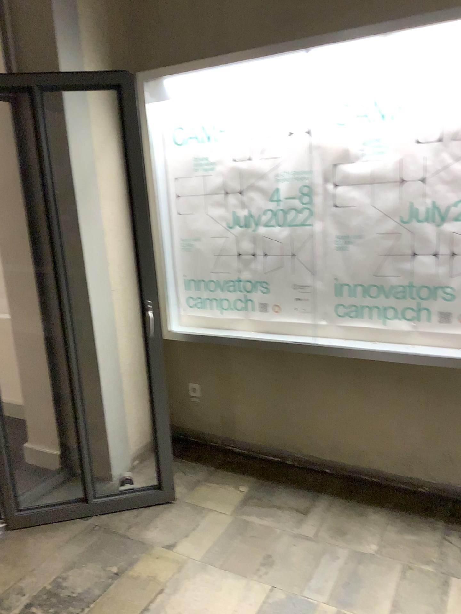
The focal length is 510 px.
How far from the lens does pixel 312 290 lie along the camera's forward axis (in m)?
2.68

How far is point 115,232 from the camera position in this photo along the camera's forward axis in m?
2.46

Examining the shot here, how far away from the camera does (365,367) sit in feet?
8.75

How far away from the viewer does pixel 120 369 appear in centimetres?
288

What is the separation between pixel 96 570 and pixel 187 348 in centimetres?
136

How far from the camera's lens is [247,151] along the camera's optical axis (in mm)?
2693

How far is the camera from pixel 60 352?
251 centimetres

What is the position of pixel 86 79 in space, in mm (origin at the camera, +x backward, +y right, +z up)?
(-2240, -627, 969)

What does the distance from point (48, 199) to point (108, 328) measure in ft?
2.69

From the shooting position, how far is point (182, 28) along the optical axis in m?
2.79

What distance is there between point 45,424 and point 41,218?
1.42 m

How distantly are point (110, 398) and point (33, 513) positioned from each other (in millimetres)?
677

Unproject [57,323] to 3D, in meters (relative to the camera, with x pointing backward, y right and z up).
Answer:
(-2.45, -0.83, -0.11)

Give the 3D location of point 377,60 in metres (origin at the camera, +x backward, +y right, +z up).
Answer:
(-2.23, 0.64, 1.05)

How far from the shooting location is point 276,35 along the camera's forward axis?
99.4 inches

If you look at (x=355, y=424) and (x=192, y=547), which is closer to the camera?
(x=192, y=547)

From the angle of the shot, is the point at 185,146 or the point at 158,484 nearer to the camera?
the point at 158,484

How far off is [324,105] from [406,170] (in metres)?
0.50

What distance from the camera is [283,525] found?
2.44 metres

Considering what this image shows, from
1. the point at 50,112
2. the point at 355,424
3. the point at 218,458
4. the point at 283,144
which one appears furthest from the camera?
the point at 218,458

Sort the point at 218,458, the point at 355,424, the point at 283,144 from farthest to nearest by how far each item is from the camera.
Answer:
the point at 218,458, the point at 355,424, the point at 283,144

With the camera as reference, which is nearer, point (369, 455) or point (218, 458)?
point (369, 455)

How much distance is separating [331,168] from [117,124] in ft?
3.38
